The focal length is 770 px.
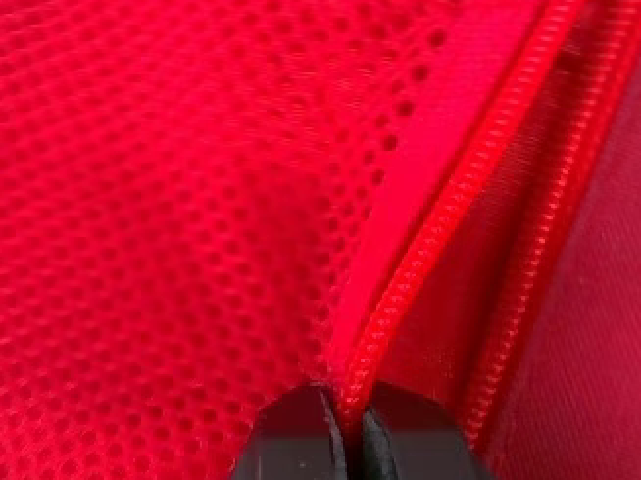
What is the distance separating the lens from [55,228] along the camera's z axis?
0.121 m

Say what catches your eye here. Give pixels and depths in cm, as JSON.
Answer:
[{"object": "red pouch", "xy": [130, 196], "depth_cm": 11.9}]

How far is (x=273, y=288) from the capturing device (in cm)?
10.6

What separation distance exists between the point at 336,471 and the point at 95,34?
9.0 cm

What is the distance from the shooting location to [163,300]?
0.364ft

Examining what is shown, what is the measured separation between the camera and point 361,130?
0.108 metres

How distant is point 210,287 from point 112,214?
0.022 meters

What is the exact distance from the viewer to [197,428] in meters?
0.102

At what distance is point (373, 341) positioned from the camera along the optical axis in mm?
90

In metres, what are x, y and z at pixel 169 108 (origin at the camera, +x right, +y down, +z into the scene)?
(-0.023, -0.020, 0.121)

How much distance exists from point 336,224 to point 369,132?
1.3cm

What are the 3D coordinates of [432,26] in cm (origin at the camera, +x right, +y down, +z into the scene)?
(1.5, -2.8, 10.9)

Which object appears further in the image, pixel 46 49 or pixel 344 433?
pixel 46 49

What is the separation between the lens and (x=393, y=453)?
0.071 metres

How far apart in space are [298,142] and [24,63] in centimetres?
5.4

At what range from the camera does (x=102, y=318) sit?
113mm

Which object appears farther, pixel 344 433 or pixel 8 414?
pixel 8 414
